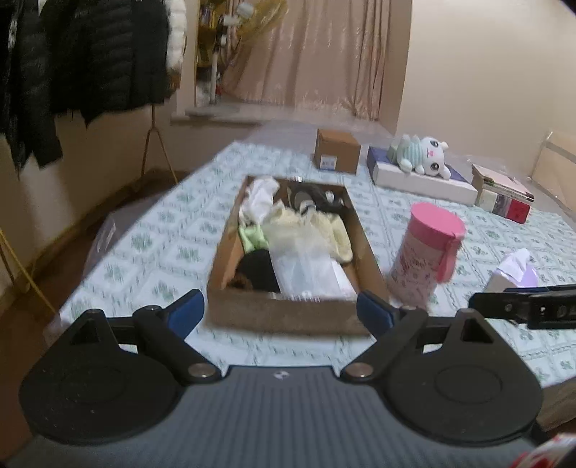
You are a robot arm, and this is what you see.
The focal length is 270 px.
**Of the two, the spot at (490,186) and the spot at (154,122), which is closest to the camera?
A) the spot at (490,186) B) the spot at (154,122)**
A) the spot at (490,186)

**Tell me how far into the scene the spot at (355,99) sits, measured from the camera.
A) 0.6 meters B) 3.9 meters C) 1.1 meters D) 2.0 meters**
D) 2.0 meters

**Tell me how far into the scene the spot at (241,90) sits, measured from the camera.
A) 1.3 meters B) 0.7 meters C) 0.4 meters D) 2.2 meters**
D) 2.2 meters

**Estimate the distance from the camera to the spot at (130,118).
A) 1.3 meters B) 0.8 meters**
A) 1.3 meters

